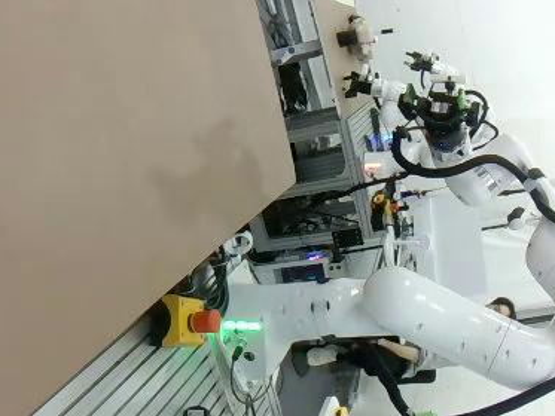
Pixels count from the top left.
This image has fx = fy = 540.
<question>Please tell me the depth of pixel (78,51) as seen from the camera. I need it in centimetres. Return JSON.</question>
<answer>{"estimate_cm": 53}</answer>
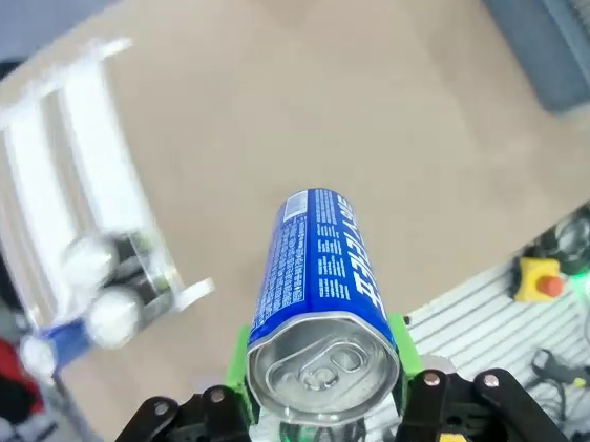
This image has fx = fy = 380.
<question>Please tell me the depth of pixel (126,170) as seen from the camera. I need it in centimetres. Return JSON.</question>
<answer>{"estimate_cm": 46}</answer>
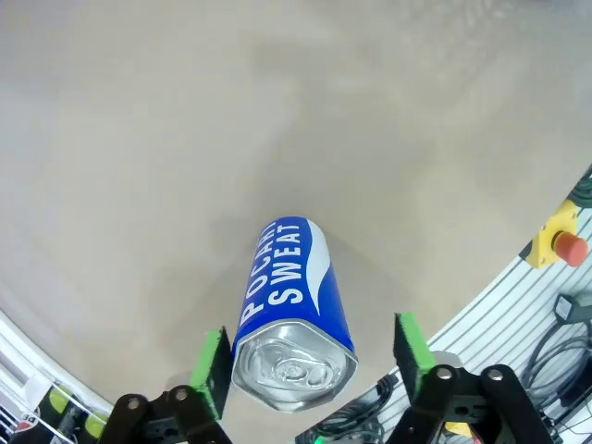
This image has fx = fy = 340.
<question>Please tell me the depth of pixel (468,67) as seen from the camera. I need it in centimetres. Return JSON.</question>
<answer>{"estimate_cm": 21}</answer>
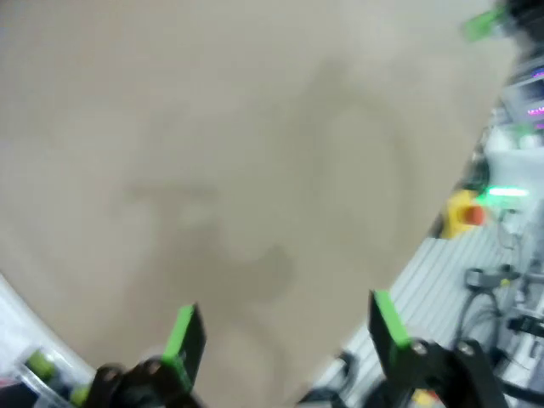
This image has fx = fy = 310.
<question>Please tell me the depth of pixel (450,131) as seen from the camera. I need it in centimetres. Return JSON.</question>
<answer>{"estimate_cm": 38}</answer>
